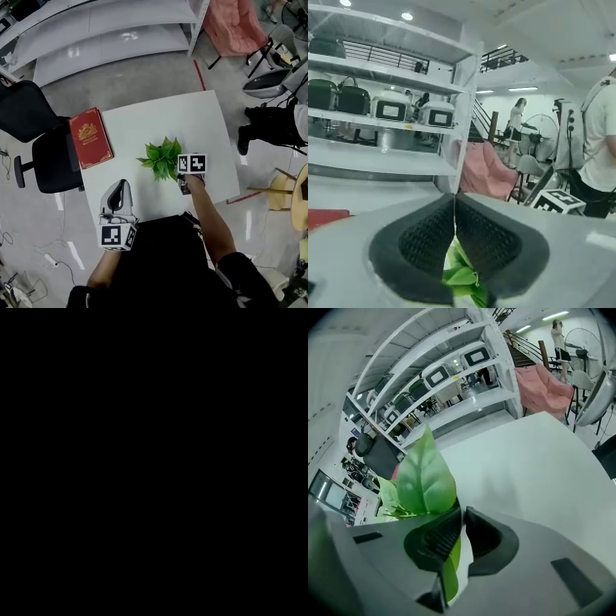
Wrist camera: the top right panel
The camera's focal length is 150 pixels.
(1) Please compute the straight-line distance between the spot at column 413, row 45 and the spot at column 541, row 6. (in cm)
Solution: 166.5cm
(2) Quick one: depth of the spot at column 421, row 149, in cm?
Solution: It's about 363.0cm away.
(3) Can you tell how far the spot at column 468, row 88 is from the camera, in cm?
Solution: The depth is 147.4cm.
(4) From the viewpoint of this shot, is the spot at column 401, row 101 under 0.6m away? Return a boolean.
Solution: False
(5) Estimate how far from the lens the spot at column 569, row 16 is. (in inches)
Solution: Close to 51.6in.
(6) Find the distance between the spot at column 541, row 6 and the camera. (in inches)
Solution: It's roughly 44.2in from the lens.
